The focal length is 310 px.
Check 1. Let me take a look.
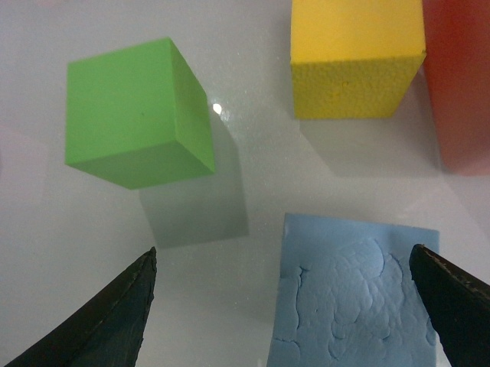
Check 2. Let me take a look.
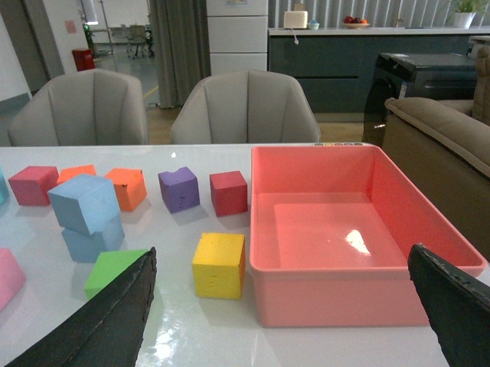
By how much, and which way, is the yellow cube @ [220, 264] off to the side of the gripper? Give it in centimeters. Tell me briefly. About 4.0 cm left, I think.
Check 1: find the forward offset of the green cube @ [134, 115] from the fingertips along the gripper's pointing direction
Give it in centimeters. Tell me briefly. That'd be 7.5 cm.
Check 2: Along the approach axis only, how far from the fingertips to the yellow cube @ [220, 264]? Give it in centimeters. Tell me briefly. Estimated 20.0 cm.
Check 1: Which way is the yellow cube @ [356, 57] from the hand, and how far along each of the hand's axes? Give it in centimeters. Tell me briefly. About 4.3 cm right, 5.2 cm up and 7.5 cm forward.
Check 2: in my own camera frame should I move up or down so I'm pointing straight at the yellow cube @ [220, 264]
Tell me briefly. Down, in the image.
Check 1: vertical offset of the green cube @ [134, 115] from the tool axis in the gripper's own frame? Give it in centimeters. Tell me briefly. Go 2.4 cm up.
